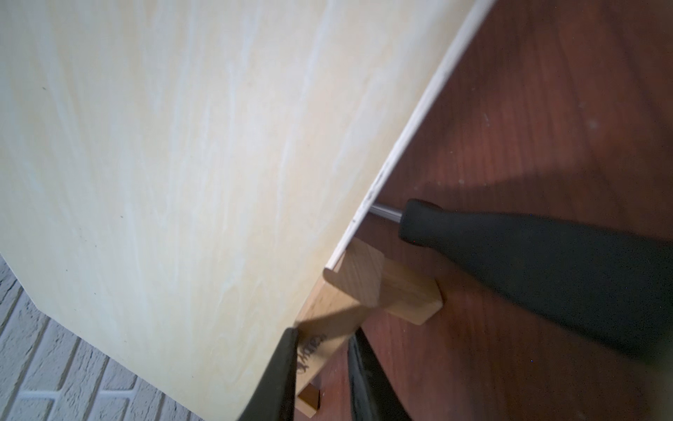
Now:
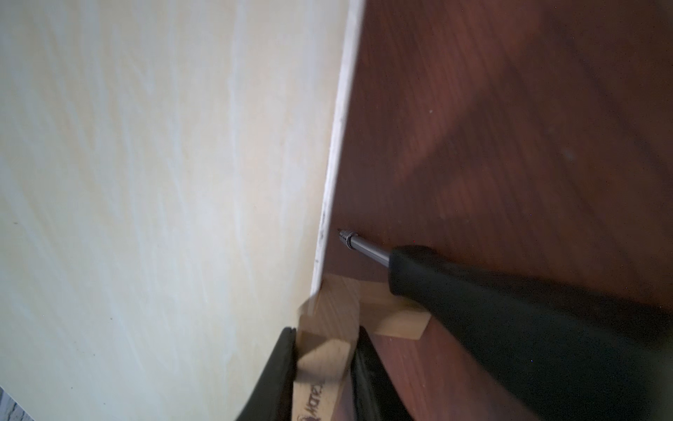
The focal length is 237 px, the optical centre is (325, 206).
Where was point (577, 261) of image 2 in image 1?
[576, 211]
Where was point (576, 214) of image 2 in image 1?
[586, 173]
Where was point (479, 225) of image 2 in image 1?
[495, 187]
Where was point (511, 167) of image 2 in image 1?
[538, 136]
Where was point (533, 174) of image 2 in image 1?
[557, 141]
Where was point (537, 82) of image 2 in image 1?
[580, 64]
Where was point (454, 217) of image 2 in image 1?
[473, 181]
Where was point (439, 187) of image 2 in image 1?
[464, 155]
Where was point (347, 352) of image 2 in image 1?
moved
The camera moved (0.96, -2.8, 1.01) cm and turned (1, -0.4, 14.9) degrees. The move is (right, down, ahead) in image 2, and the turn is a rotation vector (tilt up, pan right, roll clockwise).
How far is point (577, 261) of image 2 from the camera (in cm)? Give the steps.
In image 1: (576, 211)
Lens distortion: small
Corrected for the turn = (576, 211) rotated by (-1, 0.4, -14.9) degrees = (572, 150)
Parallax in y = 150 - 261 = -111 px
Pixels from centre = 150 - 206 = -56 px
Depth = (focal length * move down - pixels from centre * move ahead) / parallax = (237 * (-2.8) - (-56) * 1.01) / (-111) = (-663.6 - (-56.56)) / (-111) = -607.04 / (-111) = 5.5 cm
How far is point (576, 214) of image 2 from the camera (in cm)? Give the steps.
In image 1: (586, 173)
Lens distortion: small
Corrected for the turn = (586, 173) rotated by (-1, 0.4, -14.9) degrees = (572, 111)
Parallax in y = 111 - 214 = -103 px
Pixels from centre = 111 - 206 = -95 px
Depth = (focal length * move down - pixels from centre * move ahead) / parallax = (237 * (-2.8) - (-95) * 1.01) / (-103) = (-663.6 - (-95.95)) / (-103) = -567.65 / (-103) = 5.5 cm
